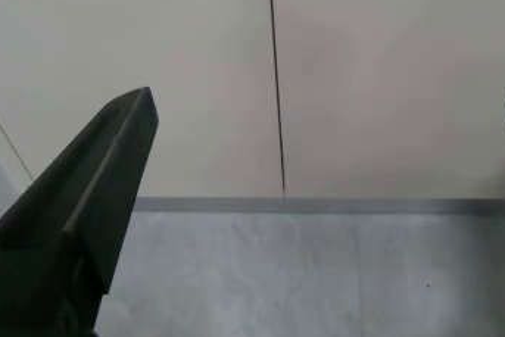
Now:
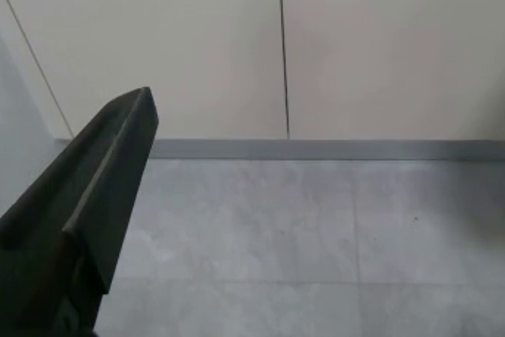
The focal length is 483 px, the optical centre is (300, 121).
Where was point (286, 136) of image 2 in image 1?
[282, 194]
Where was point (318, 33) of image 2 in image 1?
[319, 88]
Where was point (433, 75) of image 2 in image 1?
[450, 132]
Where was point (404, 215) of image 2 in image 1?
[414, 281]
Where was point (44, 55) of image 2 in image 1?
[2, 111]
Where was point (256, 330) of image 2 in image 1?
out of view
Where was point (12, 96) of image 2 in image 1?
out of view
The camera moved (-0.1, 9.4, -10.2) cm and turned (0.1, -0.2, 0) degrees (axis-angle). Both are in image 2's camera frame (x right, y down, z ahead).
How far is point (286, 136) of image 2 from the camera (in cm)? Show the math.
Same point in image 1: (282, 194)
Lens distortion: small
Without the rotation = (282, 194) rotated by (-0.1, 0.2, 0) degrees = (284, 195)
Disparity in y = 195 − 136 = 59 px
Pixels from centre = 195 − 121 = 74 px
Depth = (focal length × move down − pixels from centre × move ahead) ÷ disparity = (483 × 9.4 − 74 × (-10.2)) ÷ 59 = (4540.2 − (-754.8)) ÷ 59 = 5295 ÷ 59 = 89.7 cm
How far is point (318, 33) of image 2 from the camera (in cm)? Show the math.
Same point in image 1: (319, 88)
Lens distortion: small
Without the rotation = (319, 88) rotated by (-0.1, 0.2, 0) degrees = (321, 89)
Disparity in y = 89 − 33 = 56 px
Pixels from centre = 89 − 121 = -32 px
Depth = (focal length × move down − pixels from centre × move ahead) ÷ disparity = (483 × 9.4 − (-32) × (-10.2)) ÷ 56 = (4540.2 − 326.4) ÷ 56 = 4213.8 ÷ 56 = 75.2 cm
